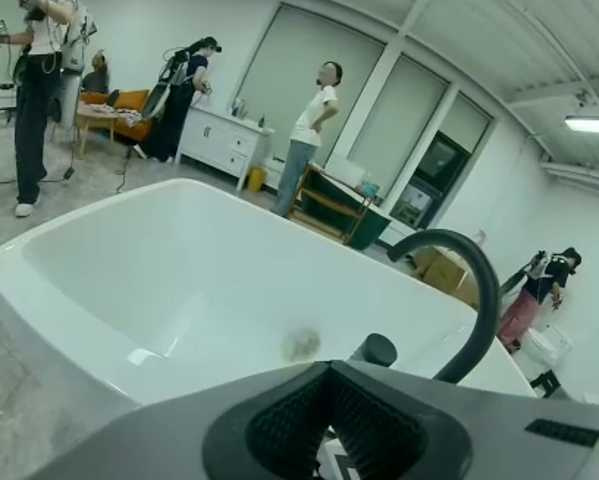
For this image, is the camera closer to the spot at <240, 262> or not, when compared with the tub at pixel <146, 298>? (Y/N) N
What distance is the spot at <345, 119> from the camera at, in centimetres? 276.3 cm
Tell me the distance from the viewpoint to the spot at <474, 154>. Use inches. 101.7 in
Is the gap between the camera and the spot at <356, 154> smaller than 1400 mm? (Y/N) N
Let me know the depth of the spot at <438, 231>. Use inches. 10.1 in
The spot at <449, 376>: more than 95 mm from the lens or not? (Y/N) Y
